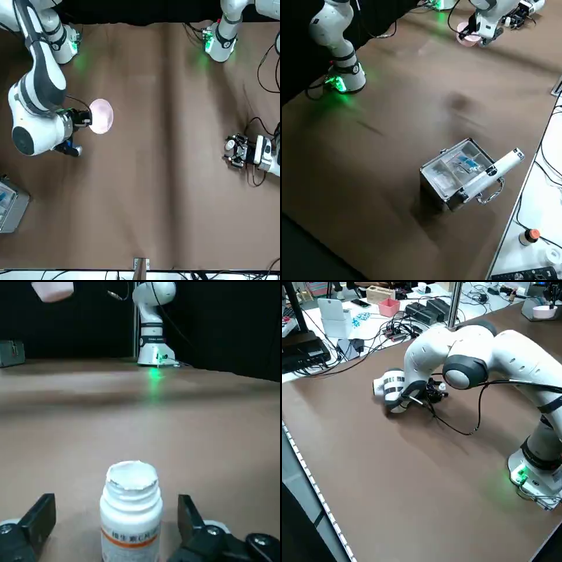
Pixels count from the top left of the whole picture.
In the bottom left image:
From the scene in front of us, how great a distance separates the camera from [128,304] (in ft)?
5.530

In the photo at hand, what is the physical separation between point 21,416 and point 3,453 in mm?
141

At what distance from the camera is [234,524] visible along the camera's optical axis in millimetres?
160

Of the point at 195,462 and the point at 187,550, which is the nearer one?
the point at 187,550

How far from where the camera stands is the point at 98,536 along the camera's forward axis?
0.145 m

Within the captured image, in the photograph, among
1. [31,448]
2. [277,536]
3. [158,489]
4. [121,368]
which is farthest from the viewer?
[121,368]

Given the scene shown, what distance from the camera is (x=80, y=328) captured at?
1.605 meters

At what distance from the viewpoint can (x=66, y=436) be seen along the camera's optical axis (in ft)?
0.975

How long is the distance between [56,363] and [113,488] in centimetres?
125.5

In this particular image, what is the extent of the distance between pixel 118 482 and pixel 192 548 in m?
0.046

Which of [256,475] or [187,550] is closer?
[187,550]

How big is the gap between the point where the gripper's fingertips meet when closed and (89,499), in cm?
3.7

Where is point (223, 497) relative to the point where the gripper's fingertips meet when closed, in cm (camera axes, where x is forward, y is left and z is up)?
(3.4, -8.4, -1.0)

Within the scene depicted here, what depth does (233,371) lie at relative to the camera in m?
0.942

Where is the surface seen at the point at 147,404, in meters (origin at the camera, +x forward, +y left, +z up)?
(0.459, -0.014, 0.035)

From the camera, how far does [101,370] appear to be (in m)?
0.961

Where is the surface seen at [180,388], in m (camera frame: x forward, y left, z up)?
(0.617, -0.109, 0.089)

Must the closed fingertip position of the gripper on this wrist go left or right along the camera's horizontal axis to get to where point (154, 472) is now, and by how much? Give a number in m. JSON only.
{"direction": "right", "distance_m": 0.023}

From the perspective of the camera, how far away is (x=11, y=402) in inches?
17.72

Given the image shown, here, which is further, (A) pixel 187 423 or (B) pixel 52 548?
(A) pixel 187 423

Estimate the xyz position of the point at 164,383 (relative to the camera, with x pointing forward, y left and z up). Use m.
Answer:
(0.703, -0.074, 0.119)

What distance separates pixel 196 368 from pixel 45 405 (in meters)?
0.896

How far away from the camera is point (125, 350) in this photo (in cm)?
178.9

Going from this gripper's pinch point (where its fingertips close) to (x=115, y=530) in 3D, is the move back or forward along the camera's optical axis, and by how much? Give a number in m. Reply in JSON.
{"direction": "back", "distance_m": 0.044}

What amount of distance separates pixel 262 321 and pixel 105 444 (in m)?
0.794

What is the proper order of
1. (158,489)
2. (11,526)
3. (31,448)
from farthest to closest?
(31,448) → (158,489) → (11,526)

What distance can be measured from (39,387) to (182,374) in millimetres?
542
